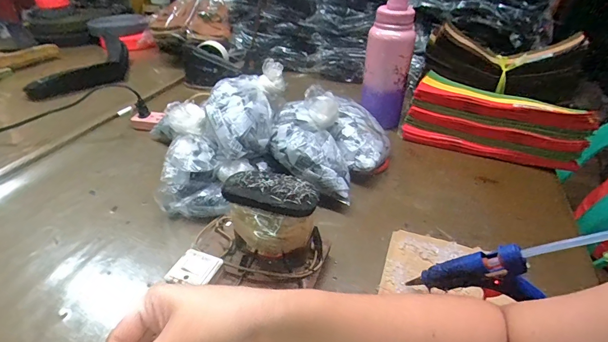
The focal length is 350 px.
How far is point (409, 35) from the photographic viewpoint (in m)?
0.665

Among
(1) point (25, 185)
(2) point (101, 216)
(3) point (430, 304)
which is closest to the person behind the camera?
(3) point (430, 304)

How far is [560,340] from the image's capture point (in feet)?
0.808

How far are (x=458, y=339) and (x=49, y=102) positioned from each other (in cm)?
101.2

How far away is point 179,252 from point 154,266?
1.35 inches

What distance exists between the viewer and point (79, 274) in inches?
16.96

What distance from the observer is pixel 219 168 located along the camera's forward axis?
53.4 centimetres

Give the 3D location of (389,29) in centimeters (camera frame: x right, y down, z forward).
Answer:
(15.7, -26.2, 65.0)

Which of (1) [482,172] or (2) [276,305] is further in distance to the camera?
(1) [482,172]

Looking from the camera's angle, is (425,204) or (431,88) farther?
(431,88)

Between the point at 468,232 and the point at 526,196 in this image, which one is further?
the point at 526,196

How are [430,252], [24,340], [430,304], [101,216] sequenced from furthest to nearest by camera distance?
1. [101,216]
2. [430,252]
3. [24,340]
4. [430,304]

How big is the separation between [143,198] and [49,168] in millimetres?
207

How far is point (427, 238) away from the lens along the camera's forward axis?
0.487m

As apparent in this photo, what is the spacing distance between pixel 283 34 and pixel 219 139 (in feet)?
2.030

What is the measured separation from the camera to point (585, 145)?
2.002 feet

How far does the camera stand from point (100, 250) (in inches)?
18.32

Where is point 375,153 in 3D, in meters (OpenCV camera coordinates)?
(0.121, -0.029, 0.589)

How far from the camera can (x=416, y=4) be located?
2.624 ft

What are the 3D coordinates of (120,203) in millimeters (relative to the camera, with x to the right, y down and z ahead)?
(-286, 50, 547)

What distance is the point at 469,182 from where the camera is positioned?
0.616 m

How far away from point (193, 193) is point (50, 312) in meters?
0.210

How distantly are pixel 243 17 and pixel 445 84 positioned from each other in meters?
0.639
